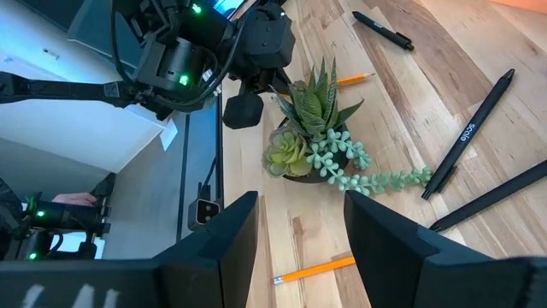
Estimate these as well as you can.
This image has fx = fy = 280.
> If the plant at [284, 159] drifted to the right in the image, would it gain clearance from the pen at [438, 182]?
No
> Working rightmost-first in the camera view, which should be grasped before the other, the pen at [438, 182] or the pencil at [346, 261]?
The pen
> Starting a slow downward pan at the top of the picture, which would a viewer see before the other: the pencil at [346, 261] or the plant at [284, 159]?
The plant
